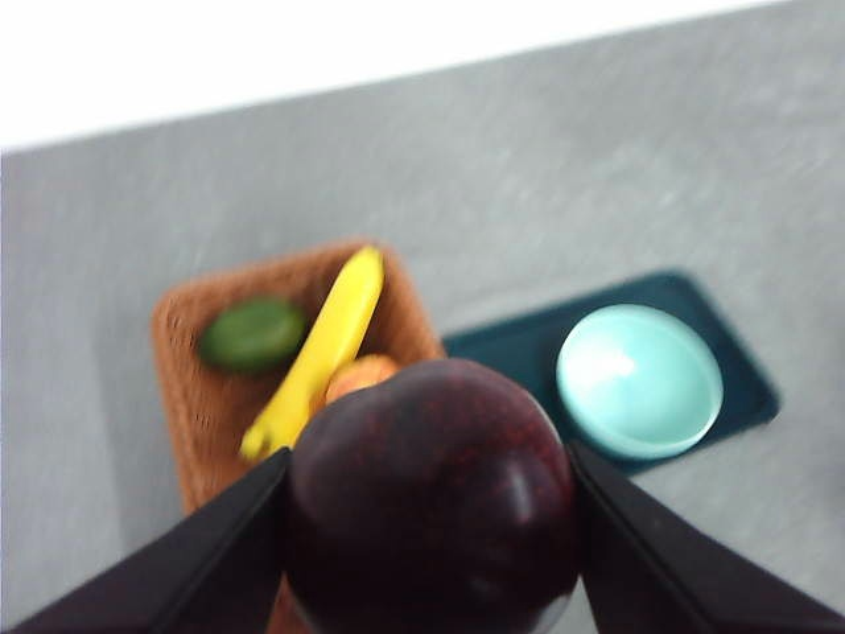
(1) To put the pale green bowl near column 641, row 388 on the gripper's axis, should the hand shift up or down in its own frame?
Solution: down
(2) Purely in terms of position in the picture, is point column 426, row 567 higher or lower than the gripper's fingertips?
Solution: lower
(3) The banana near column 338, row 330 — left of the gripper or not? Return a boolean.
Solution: true
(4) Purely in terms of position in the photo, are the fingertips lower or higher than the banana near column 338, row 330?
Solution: lower
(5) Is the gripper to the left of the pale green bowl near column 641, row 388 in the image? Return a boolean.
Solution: true
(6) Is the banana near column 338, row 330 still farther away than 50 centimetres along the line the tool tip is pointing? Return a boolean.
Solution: false
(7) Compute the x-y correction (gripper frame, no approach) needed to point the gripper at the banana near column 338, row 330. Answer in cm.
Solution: 7.2 centimetres to the left, 9.7 centimetres down
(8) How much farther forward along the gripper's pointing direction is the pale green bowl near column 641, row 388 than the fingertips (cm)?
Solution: 35.4 centimetres
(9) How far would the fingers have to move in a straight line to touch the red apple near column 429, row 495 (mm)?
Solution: 27 millimetres
